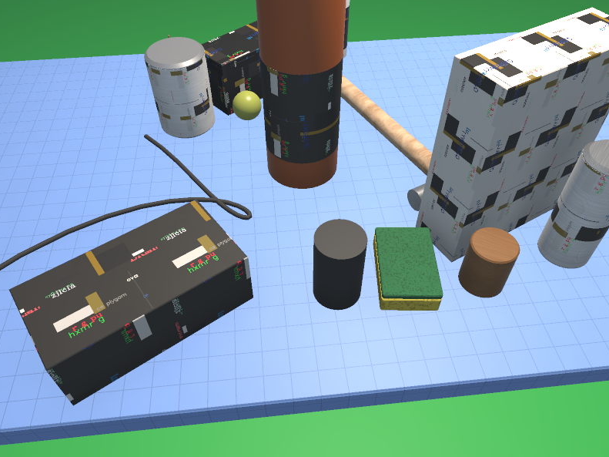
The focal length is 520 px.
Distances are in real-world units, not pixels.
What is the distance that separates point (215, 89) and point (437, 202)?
14.16 inches

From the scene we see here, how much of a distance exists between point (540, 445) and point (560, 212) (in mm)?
746

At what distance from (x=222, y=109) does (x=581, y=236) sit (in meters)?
0.481

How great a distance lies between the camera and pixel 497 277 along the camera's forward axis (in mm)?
497

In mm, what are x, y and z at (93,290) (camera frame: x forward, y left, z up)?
(451, 183, -54)

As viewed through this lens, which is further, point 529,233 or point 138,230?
point 529,233

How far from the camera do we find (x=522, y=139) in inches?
18.16

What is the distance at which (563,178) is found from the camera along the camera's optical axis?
0.567 m

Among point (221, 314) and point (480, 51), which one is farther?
point (221, 314)

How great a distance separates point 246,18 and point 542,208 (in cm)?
203.6

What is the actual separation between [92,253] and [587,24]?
0.495 metres

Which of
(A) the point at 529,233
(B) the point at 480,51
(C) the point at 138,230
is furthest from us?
(A) the point at 529,233

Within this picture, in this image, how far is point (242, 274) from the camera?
488mm

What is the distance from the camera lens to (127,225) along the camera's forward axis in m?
0.593

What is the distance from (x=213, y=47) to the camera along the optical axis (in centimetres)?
70.8

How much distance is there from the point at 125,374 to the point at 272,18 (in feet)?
1.155

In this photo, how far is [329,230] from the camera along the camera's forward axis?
1.573ft

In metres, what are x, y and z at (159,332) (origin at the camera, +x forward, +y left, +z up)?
(0.462, 0.129, -0.092)

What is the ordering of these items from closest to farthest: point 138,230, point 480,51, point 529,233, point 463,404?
point 480,51 < point 138,230 < point 529,233 < point 463,404

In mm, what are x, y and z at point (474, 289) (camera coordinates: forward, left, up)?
(519, -169, -61)

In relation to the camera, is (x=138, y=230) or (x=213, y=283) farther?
(x=138, y=230)

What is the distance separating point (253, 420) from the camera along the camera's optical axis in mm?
1096

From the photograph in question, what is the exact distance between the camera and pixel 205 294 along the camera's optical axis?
471 mm
